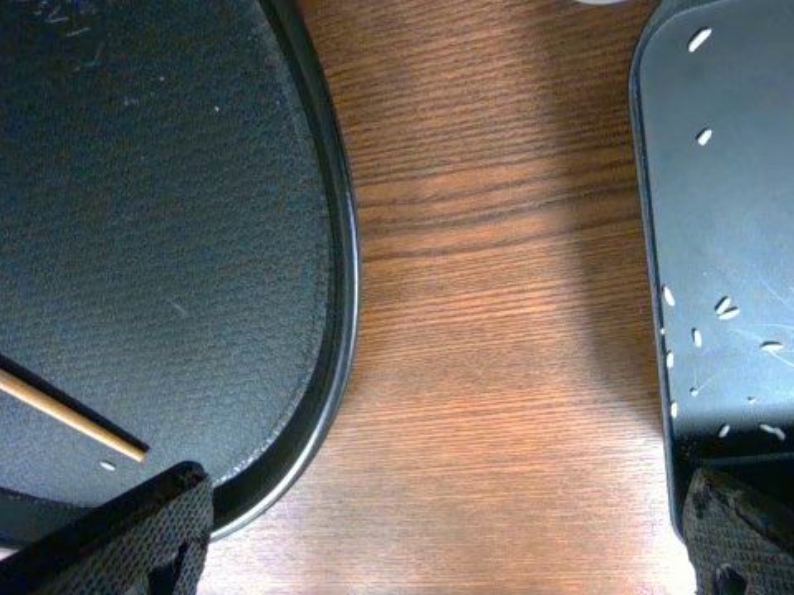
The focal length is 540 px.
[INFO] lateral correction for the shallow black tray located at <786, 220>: right
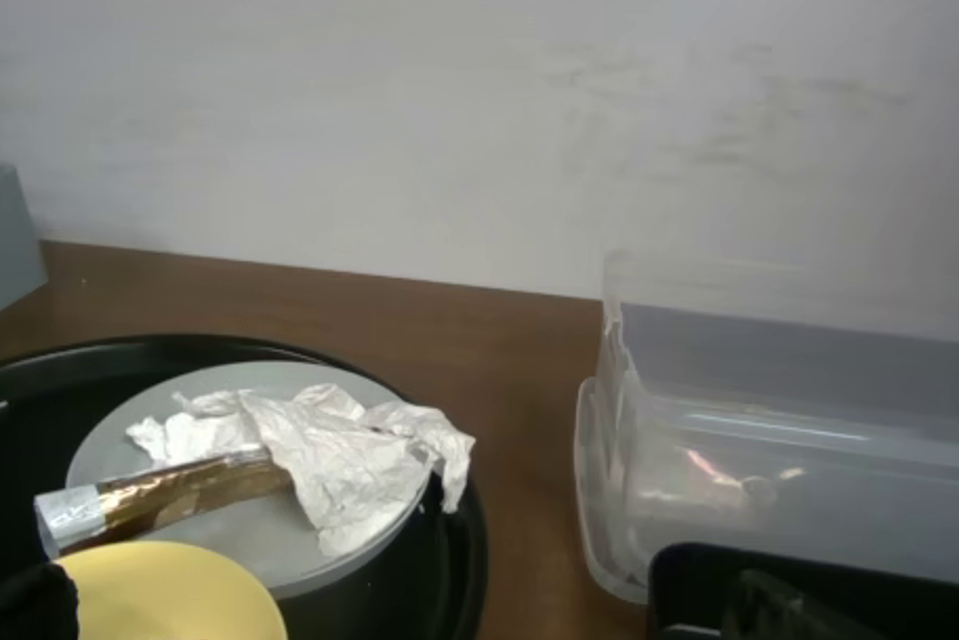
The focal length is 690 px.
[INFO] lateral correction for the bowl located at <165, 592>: left
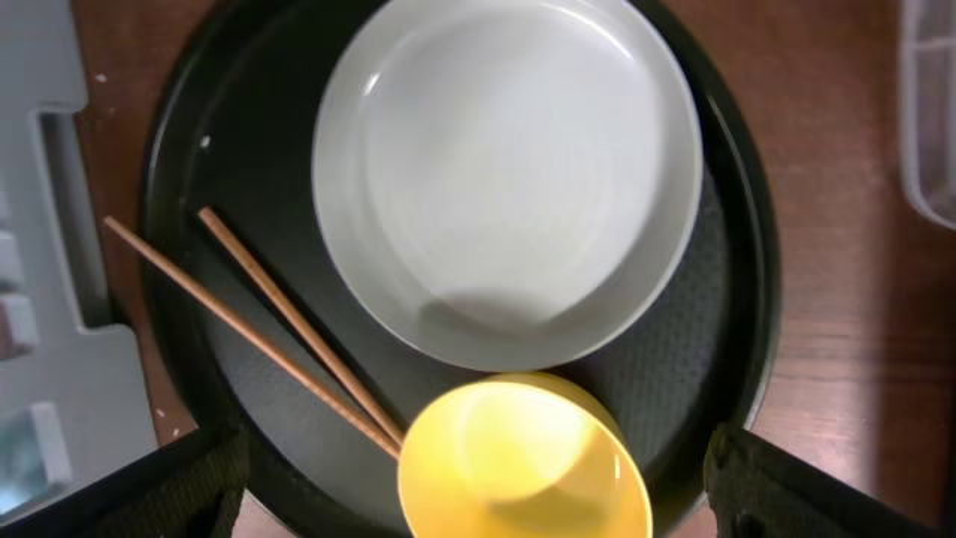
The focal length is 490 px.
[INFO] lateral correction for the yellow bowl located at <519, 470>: right
